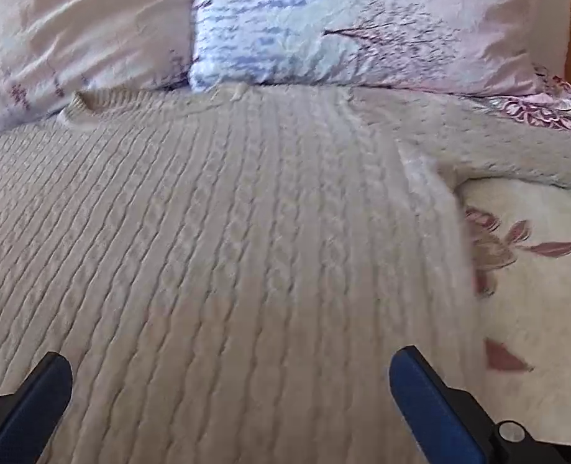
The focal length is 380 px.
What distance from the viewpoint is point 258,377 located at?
12.9 centimetres

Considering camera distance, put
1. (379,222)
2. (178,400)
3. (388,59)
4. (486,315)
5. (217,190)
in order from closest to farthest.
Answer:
(178,400) < (486,315) < (379,222) < (217,190) < (388,59)

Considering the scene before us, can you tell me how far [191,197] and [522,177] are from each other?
0.723ft

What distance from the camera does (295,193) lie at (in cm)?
21.3

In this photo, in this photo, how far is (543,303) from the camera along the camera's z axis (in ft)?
0.49

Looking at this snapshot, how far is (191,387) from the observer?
12.6 cm

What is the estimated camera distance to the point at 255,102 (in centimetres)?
31.9

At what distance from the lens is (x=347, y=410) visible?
11.6 cm

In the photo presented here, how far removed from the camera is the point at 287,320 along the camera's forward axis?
0.15 metres

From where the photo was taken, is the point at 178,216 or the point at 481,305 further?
the point at 178,216

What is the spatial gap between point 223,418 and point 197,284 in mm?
66

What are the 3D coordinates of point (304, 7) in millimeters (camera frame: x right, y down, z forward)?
(25, -221, 332)

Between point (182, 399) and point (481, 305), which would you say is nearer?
point (182, 399)

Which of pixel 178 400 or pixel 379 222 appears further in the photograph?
pixel 379 222

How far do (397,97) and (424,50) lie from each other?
6.5cm

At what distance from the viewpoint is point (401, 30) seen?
0.33m

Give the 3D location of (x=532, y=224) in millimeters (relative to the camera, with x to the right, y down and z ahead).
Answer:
(146, -6, 191)

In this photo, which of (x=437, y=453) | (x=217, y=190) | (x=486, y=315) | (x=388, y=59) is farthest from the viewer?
(x=388, y=59)

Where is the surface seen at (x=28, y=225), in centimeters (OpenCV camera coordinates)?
(-16.7, -0.5, 21.0)

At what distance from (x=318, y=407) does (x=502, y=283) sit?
108 mm

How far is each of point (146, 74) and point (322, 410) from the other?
405 millimetres

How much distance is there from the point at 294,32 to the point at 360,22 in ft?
0.22

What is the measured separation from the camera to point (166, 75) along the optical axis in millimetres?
402
